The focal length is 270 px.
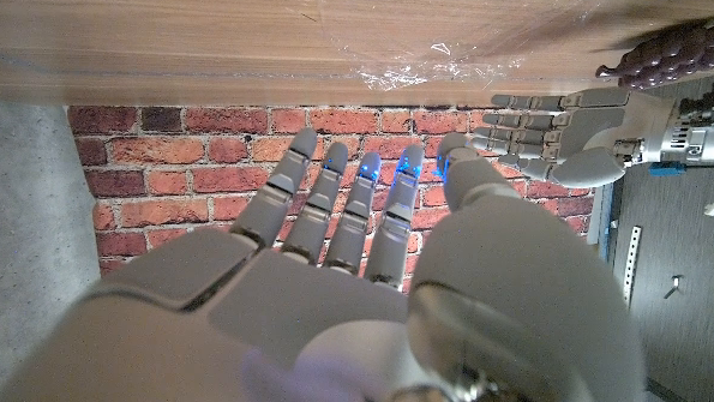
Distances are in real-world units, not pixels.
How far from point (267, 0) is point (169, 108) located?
0.55 metres

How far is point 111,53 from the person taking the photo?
344 millimetres

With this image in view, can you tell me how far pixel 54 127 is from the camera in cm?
63.7

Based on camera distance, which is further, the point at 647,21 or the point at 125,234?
the point at 125,234

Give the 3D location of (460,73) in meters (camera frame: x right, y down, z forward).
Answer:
(0.189, -0.214, 0.485)

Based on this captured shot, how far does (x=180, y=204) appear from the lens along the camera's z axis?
2.231 ft

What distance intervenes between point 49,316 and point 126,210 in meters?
0.28

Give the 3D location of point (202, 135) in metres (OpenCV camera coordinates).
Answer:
(-0.383, -0.151, 0.673)

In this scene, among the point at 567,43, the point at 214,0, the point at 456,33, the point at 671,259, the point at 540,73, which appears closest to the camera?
the point at 214,0

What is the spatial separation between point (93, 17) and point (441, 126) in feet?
2.44

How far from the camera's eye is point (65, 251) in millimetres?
668

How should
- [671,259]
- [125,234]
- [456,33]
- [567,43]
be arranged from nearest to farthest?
[456,33], [567,43], [125,234], [671,259]

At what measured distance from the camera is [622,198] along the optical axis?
1764 millimetres

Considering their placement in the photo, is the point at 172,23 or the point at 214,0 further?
the point at 172,23

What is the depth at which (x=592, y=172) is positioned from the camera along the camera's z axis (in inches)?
11.75

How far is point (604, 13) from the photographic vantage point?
0.941 feet

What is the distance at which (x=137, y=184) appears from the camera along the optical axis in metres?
0.66

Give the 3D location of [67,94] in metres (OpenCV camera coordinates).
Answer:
(-0.548, -0.187, 0.522)

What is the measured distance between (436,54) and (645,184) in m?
2.13

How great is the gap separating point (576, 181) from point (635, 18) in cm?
18.1

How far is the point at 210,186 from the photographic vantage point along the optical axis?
69.0 cm

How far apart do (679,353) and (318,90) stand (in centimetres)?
240.0
